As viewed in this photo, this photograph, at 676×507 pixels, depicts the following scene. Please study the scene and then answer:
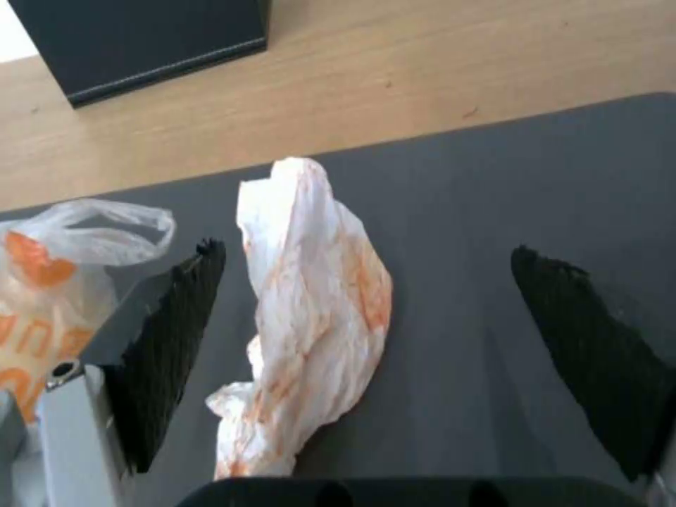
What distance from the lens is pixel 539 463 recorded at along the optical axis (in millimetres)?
106

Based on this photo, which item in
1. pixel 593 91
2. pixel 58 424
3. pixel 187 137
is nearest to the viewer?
pixel 58 424

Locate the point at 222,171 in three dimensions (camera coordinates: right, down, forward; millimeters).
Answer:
(-75, -40, 222)

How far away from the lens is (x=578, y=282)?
0.090 meters

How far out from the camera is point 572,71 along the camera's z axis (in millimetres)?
218

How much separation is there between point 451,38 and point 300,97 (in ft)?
0.405

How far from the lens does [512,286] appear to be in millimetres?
141

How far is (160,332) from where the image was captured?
8.6cm

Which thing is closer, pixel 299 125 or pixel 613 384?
pixel 613 384

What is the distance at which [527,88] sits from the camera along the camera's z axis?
0.709 feet

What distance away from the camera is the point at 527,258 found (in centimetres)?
11.1

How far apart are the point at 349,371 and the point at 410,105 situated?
0.157 m

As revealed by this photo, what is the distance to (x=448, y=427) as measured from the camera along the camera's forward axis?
0.382 ft

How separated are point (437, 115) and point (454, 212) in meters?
0.069

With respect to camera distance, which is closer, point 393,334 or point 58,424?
point 58,424

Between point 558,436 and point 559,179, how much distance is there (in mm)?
100

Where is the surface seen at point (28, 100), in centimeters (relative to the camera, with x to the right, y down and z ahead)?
(-31.9, -12.0, 35.4)
